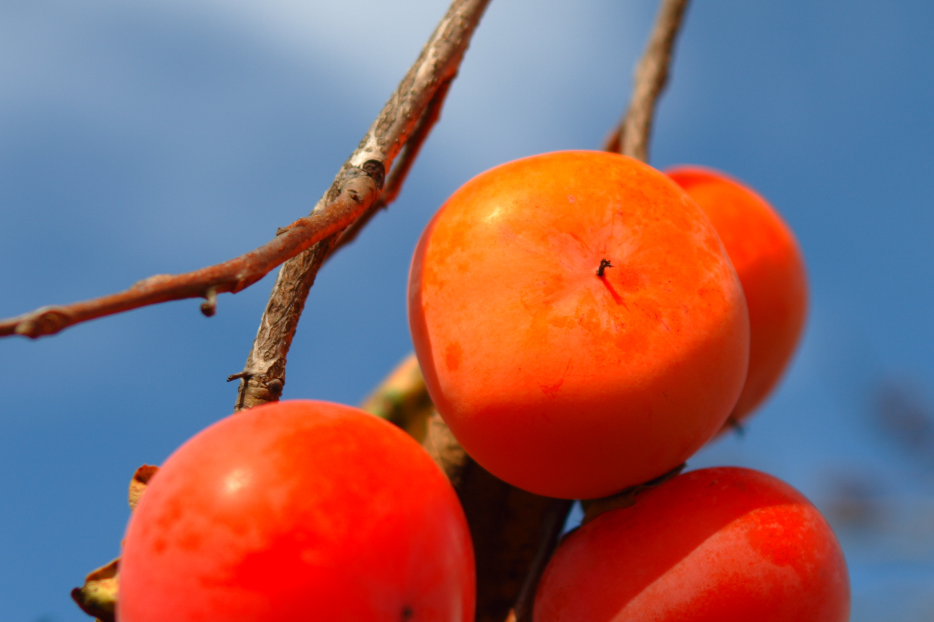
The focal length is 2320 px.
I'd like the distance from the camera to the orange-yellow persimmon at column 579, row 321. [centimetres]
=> About 39.3 cm
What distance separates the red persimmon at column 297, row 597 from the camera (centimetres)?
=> About 35.3 cm
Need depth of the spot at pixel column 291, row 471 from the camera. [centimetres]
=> About 35.5 cm
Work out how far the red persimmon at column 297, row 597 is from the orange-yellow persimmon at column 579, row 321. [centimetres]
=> About 7.3 cm
